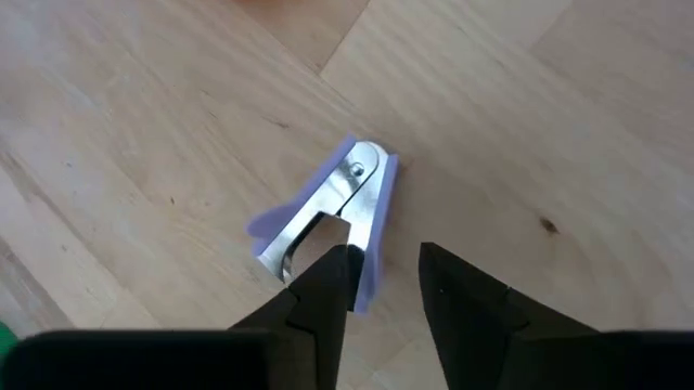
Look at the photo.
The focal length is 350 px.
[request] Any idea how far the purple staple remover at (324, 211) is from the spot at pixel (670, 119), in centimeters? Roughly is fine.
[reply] About 10 centimeters apart.
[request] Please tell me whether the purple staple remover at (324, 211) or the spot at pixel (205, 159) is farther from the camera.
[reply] The spot at pixel (205, 159), I'd say.
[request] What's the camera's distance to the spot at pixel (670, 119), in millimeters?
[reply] About 94 millimeters from the camera.
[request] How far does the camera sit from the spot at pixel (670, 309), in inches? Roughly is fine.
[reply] Roughly 4 inches.
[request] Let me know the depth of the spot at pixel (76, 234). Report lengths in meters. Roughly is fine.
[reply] Its depth is about 0.18 meters.
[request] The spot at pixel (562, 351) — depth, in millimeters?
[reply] Depth: 44 millimeters.
